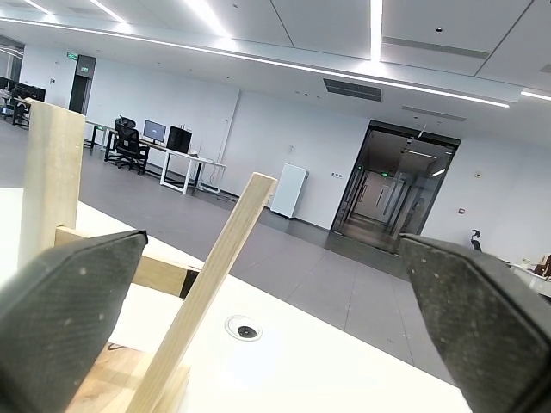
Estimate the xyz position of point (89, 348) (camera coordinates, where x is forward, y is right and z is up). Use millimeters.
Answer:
(64, -46, -32)

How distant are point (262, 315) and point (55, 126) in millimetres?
365

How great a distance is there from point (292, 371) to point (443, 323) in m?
0.317

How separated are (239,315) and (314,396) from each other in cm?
16.0

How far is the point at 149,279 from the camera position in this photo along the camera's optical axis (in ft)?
0.686

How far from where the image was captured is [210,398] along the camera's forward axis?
264 millimetres

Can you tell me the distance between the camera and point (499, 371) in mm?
53

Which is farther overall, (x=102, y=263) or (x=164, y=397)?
(x=164, y=397)

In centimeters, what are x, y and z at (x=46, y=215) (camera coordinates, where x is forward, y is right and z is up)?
(19.3, -17.0, 0.3)

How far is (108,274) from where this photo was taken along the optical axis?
72 mm

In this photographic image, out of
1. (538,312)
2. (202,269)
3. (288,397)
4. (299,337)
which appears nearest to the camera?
(538,312)

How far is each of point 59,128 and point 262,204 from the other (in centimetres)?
16.5

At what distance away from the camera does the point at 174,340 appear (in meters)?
0.158

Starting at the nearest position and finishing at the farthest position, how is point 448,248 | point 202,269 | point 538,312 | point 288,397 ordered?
point 538,312 < point 448,248 < point 202,269 < point 288,397

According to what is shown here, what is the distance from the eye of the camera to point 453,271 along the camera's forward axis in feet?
0.219

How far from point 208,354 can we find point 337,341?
0.220 metres

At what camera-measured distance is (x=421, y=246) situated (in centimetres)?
8.1

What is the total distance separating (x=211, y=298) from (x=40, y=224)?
0.146 meters

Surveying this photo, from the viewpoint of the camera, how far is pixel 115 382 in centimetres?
22.9

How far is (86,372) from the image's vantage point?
0.211ft

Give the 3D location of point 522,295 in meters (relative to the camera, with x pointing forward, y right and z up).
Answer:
(0.052, 0.050, -0.015)

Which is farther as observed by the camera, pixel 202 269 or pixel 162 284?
pixel 162 284

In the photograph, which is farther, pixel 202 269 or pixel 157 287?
pixel 157 287
